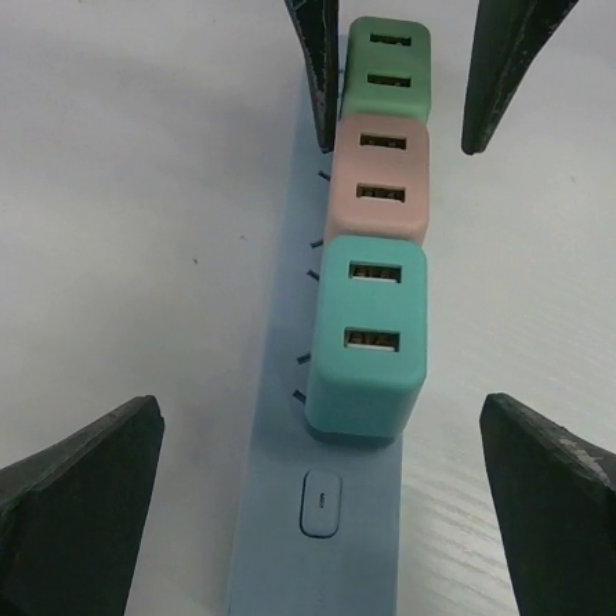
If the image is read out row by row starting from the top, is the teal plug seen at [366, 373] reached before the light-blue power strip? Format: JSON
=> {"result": "yes"}
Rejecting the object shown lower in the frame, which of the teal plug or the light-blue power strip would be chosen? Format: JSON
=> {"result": "the teal plug"}
